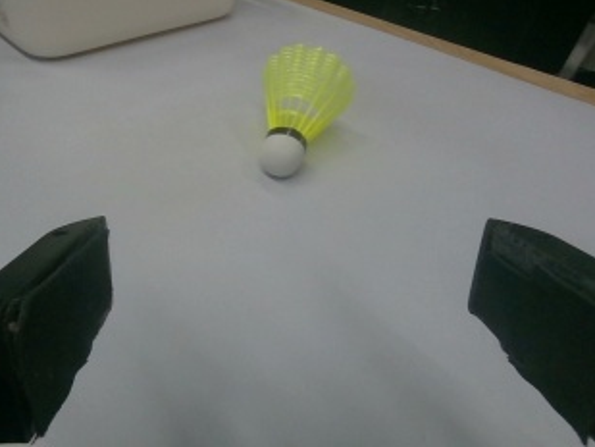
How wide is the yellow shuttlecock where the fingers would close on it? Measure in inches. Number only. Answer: 1.9
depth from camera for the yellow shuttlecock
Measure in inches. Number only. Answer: 10.4
